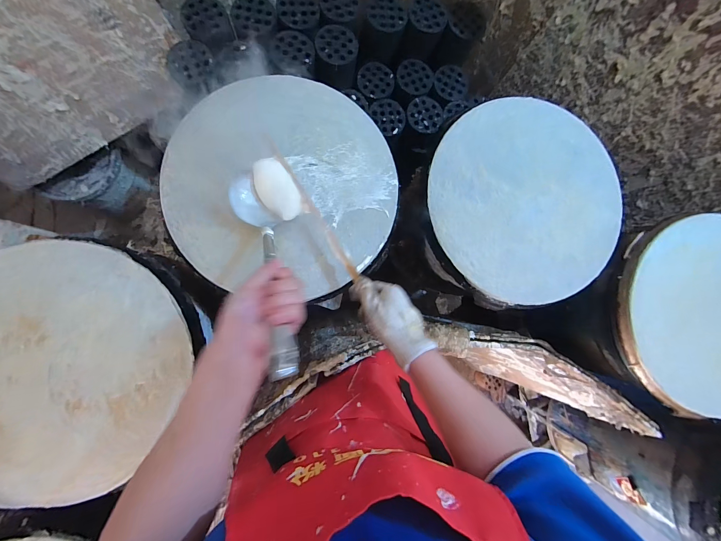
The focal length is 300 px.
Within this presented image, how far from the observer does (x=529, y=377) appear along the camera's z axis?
99.3 cm

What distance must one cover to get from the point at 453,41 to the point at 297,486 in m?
0.987

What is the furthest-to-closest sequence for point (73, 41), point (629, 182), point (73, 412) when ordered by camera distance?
point (629, 182), point (73, 41), point (73, 412)

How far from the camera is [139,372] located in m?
0.459

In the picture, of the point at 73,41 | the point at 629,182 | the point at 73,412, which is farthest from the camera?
the point at 629,182

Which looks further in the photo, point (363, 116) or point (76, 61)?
point (76, 61)

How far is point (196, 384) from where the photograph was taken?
0.945ft

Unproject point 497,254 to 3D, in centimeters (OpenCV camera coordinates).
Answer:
(24.8, -2.9, 54.9)

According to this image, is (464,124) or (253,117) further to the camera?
(464,124)

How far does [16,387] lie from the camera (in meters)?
0.437

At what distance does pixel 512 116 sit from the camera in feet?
1.893

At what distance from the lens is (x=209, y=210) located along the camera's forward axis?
19.49 inches

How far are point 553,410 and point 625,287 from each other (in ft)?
2.231

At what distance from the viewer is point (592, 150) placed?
589 millimetres

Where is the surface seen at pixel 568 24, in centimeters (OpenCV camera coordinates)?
(62.7, -74.2, 91.3)

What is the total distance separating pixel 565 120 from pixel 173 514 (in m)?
0.830

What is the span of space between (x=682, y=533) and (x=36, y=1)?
5.936ft

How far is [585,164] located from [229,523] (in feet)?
2.485

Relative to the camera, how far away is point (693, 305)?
0.642 meters

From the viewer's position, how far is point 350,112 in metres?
0.538

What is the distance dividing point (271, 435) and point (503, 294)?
477 millimetres

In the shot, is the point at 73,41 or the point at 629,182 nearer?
the point at 73,41

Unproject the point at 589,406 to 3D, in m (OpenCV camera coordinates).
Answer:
(0.614, 0.363, 0.812)
